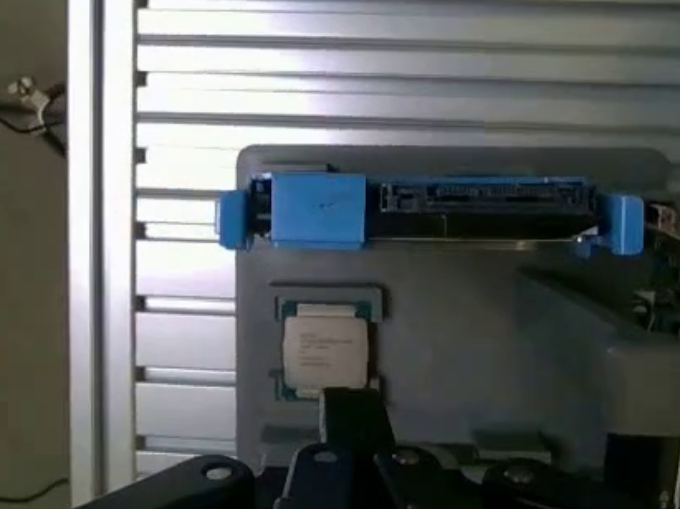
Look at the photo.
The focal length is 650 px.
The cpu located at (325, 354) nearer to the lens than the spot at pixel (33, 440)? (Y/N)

Y.

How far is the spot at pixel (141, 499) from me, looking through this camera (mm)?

96 mm from the camera.

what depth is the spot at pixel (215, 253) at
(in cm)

The spot at pixel (215, 253) sits about 33 cm away.

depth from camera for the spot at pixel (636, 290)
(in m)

Maybe 0.31 m.

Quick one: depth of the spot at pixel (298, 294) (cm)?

The spot at pixel (298, 294) sits about 32 cm away.

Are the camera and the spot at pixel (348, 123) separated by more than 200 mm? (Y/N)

Y.

